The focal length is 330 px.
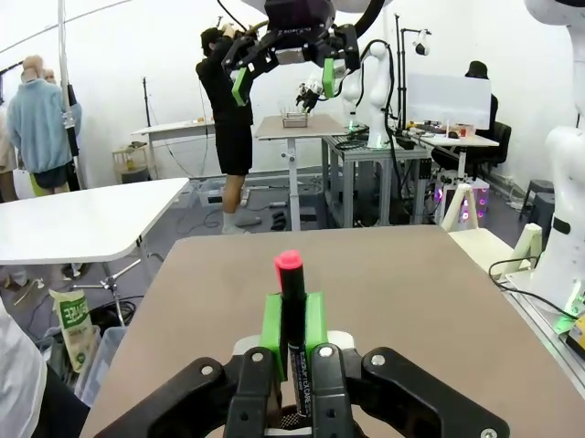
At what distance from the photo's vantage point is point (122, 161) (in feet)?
11.371

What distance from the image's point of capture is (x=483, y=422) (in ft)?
0.228

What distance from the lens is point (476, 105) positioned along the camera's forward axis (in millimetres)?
2138

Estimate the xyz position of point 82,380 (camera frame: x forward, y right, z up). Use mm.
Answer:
(1171, -955, -708)

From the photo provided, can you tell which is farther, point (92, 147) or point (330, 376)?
point (92, 147)

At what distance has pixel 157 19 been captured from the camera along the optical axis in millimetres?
3083

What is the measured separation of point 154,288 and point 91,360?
1.192m

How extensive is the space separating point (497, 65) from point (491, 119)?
1.216 metres

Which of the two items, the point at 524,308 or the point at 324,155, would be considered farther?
the point at 324,155

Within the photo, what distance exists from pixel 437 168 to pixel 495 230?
2.792 feet

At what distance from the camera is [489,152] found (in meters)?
2.936

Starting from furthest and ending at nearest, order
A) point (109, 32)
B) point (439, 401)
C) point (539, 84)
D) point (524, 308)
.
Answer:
point (109, 32) > point (539, 84) > point (524, 308) > point (439, 401)

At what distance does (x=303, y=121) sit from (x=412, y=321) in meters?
2.145

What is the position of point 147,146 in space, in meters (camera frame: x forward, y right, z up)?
(3.491, -1.675, 0.903)

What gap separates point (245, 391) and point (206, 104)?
3.880 metres

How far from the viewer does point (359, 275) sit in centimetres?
55.8

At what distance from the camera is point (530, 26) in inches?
93.83

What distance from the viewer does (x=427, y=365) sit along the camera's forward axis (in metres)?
0.363

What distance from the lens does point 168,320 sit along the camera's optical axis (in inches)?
18.27

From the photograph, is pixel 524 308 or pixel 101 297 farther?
pixel 101 297

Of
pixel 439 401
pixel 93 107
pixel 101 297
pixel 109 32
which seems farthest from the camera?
pixel 93 107

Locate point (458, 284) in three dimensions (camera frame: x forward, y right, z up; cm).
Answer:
(51.0, 27.9, -10.1)

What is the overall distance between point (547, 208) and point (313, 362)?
2846mm
